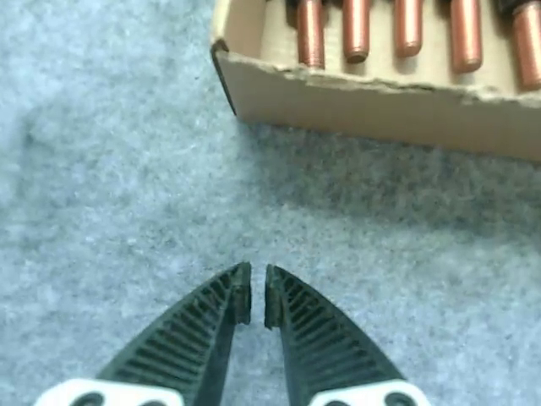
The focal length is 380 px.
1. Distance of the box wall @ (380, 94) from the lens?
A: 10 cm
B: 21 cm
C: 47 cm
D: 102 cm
A
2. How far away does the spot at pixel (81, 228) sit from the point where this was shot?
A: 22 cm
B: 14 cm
B
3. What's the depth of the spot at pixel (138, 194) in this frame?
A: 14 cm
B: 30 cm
A
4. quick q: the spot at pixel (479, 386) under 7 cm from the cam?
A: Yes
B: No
B
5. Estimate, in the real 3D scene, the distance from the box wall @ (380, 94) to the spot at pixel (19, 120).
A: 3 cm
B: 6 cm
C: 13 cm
C
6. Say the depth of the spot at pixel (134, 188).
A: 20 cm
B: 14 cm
B
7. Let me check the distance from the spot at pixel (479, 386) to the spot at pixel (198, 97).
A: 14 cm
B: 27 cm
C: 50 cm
A
